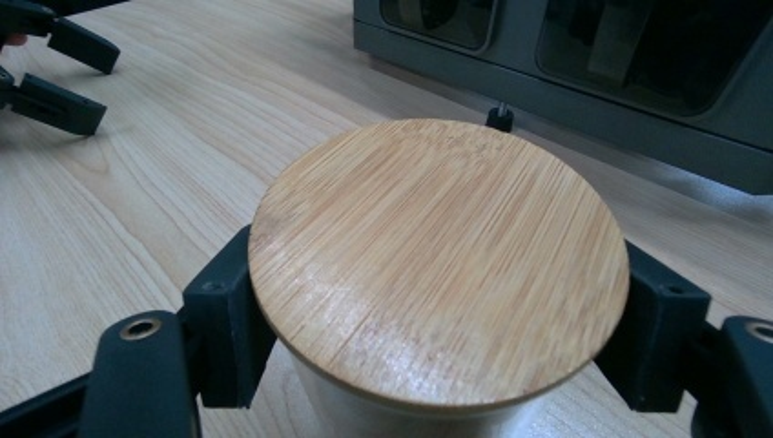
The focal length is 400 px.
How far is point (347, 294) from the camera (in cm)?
5.5
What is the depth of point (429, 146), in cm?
7.6
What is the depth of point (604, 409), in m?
0.13
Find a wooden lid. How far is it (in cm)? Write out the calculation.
Pixel: (438, 260)
Endpoints: (250, 265), (626, 265)
Span in pixels = 626 − 250 = 376 px
Actual span ≈ 5.5 cm
Distance from the camera = focal length × actual span / span in pixels = 400 × 5.5 / 376 = 5.9 cm
